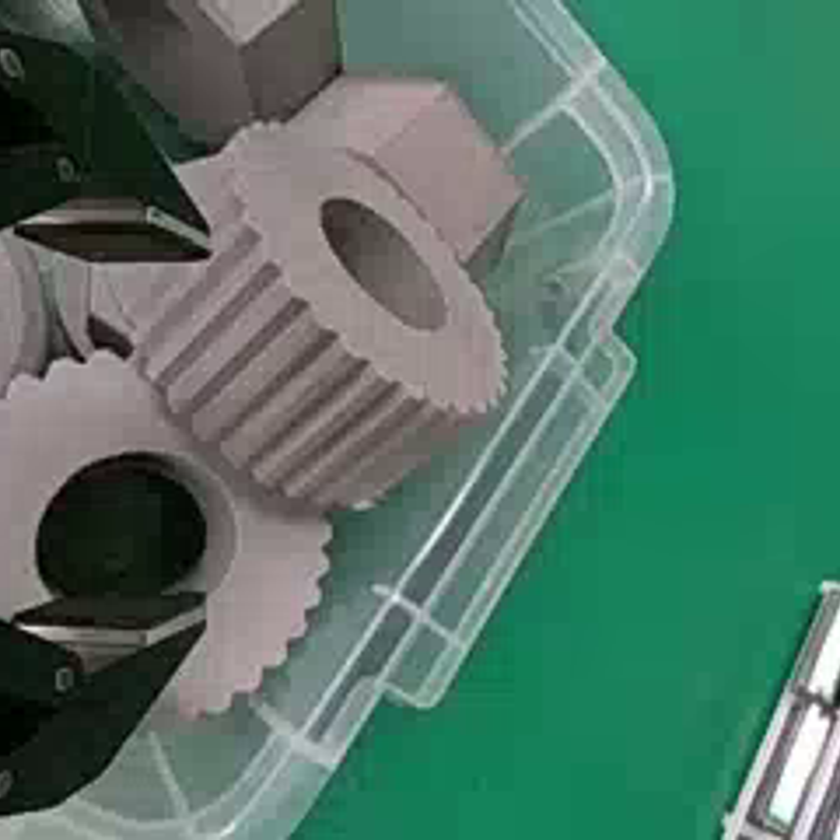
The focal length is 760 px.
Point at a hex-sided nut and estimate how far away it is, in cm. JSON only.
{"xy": [400, 120], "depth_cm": 27.1}
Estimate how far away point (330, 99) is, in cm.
28.9
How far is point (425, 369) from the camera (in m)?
0.21
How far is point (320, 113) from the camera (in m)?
0.29
